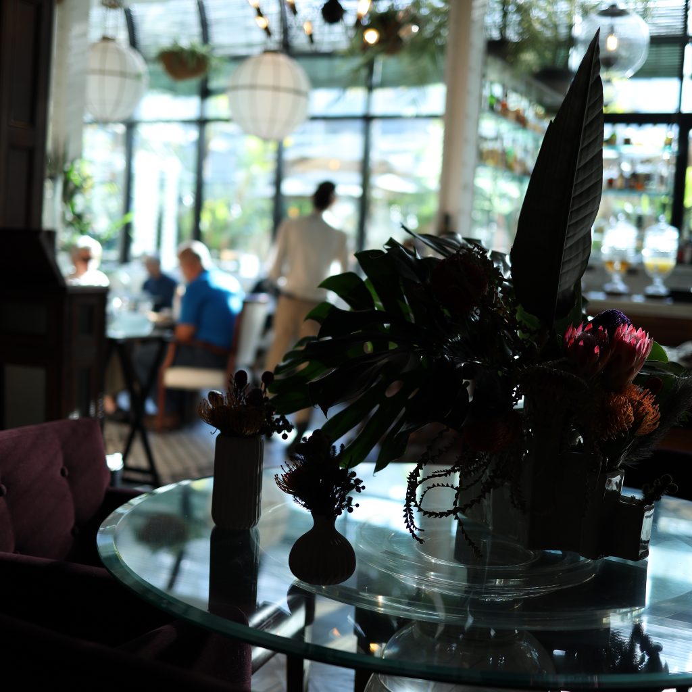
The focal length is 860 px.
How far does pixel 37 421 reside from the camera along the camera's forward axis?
11.7 ft

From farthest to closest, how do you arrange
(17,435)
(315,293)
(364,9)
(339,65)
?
(339,65)
(315,293)
(364,9)
(17,435)

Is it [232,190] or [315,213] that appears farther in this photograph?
[232,190]

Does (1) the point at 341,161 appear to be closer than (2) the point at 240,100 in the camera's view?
No

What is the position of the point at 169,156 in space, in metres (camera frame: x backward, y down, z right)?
(-10.55, -2.32, -2.16)

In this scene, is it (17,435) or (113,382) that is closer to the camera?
(17,435)

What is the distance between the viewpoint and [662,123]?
6465 mm

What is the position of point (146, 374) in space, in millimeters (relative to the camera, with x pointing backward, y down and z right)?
(-5938, 193, -1376)

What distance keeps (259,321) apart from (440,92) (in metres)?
4.38

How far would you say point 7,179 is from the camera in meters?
3.98

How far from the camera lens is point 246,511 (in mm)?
1506

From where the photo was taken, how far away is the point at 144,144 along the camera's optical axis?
35.2 ft

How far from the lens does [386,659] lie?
1.03 metres

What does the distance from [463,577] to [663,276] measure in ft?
14.6

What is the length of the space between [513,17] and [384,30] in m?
1.05

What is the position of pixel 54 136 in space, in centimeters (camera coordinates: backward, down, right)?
(-716, -174, -242)

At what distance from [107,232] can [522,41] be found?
5.06 m

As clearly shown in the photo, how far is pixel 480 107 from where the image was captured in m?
6.26

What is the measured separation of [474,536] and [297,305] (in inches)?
162

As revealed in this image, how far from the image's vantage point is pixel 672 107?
21.4ft

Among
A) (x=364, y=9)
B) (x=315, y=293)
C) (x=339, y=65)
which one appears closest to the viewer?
(x=364, y=9)

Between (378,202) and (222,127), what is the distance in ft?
7.44

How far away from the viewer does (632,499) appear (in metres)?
1.36
